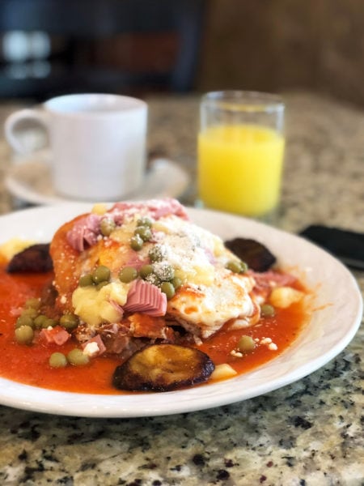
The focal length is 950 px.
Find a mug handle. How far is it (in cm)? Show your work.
Location: (14, 123)
Edge pixels: (8, 142), (39, 109)
Apparent size = √((39 − 8)² + (142 − 109)²) = 45 px
Real size ≈ 3.7 cm
Distance from the camera = focal length × real size / apparent size = 950 × 3.7 / 45 = 78.1 cm
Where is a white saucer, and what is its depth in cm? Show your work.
Location: (44, 192)
Edge pixels: (5, 181), (188, 181)
Apparent size = 188 − 5 = 183 px
Real size ≈ 15.1 cm
Distance from the camera = focal length × real size / apparent size = 950 × 15.1 / 183 = 78.4 cm
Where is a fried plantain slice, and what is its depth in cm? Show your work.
Location: (163, 368)
Edge pixels: (113, 375), (213, 363)
Apparent size = √((213 − 113)² + (375 − 363)²) = 101 px
Real size ≈ 5.4 cm
Distance from the camera = focal length × real size / apparent size = 950 × 5.4 / 101 = 50.8 cm
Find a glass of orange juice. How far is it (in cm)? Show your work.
Location: (241, 152)
Edge pixels: (239, 91), (243, 214)
Apparent size = √((243 − 239)² + (214 − 91)²) = 123 px
Real size ≈ 10.0 cm
Distance from the camera = focal length × real size / apparent size = 950 × 10.0 / 123 = 77.2 cm
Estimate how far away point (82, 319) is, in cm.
55.9
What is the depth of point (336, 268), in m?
0.608
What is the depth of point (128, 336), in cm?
54.6
